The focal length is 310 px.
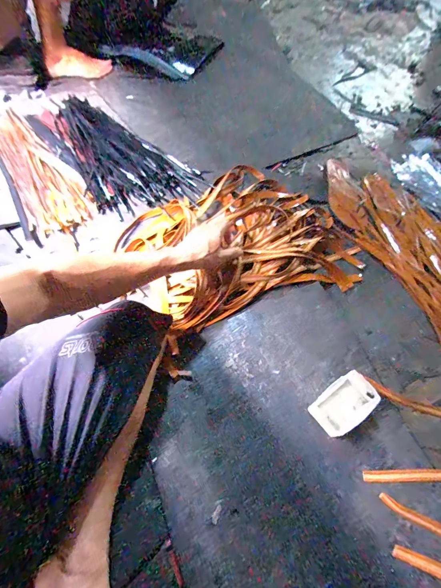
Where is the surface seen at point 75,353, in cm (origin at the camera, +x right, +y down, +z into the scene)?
(-22.0, 9.0, 47.5)

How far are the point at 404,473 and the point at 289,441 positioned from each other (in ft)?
0.605

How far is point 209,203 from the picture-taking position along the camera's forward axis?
76.1 cm

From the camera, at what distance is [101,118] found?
37.47 inches

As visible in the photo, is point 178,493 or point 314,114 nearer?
point 178,493

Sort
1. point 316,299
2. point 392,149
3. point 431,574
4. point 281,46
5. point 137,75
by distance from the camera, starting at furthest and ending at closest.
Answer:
point 281,46
point 137,75
point 392,149
point 316,299
point 431,574

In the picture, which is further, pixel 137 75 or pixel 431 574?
pixel 137 75

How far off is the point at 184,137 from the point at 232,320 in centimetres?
93.5

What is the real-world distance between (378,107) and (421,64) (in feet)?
1.259

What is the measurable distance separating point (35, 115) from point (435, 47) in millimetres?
1584

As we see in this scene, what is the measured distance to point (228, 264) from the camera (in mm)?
645

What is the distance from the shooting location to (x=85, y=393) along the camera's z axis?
485 millimetres

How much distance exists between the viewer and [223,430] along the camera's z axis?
540mm

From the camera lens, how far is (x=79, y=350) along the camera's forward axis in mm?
477

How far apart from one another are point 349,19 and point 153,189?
1.404 metres

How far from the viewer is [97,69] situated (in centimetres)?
114.4

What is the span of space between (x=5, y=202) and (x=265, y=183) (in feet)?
2.224

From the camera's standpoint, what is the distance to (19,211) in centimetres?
79.6

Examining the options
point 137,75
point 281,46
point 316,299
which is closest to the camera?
point 316,299

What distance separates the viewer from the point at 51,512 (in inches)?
17.07

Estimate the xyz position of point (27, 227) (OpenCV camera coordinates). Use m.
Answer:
(-0.472, -0.162, 0.764)

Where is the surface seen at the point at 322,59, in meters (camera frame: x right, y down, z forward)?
(0.409, -0.940, 1.251)

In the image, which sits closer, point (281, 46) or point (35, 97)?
point (35, 97)
